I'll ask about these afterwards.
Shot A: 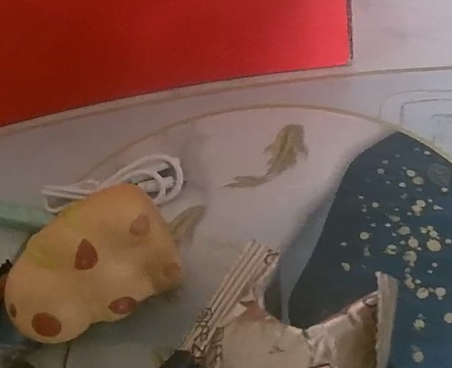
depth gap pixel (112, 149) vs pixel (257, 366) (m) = 0.157
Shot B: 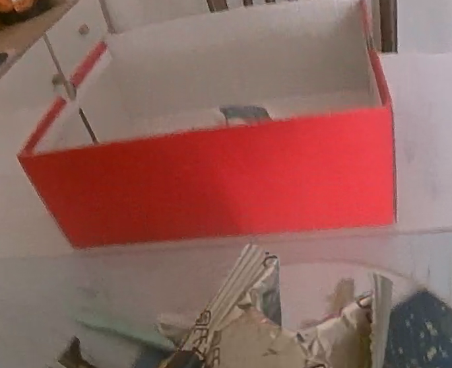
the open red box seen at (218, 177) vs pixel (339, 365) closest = pixel (339, 365)
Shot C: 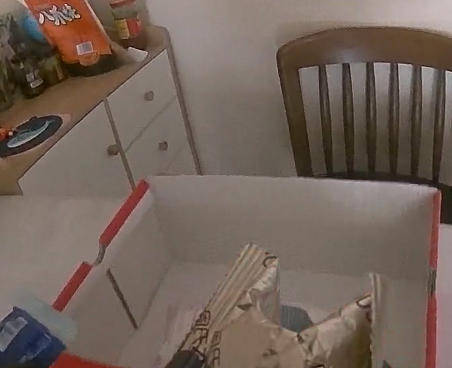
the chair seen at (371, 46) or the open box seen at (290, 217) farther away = chair
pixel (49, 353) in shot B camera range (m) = 0.339
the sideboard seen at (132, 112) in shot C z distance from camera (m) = 1.051
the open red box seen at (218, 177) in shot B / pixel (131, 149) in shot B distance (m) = 0.063
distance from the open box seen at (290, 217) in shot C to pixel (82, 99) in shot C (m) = 0.654
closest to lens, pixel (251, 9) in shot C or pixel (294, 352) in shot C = pixel (294, 352) in shot C
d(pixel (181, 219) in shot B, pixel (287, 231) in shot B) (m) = 0.080
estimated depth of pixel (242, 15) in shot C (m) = 1.089
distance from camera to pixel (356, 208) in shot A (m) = 0.208
